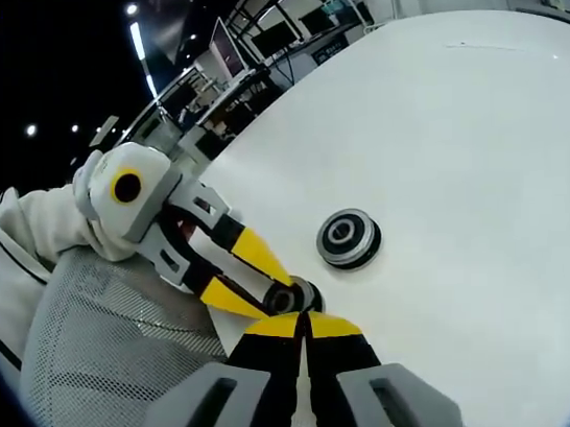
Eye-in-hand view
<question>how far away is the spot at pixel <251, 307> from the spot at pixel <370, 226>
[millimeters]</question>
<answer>Approximately 92 mm.</answer>
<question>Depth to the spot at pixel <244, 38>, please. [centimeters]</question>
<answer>I'd say 358.9 cm.</answer>
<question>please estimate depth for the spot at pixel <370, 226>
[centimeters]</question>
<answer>Looks like 13.2 cm.</answer>
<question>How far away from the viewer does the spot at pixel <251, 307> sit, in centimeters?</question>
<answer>Close to 13.3 cm.</answer>
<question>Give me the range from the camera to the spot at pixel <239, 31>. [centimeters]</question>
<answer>About 353.0 cm.</answer>
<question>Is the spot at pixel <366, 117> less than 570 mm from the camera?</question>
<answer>yes</answer>
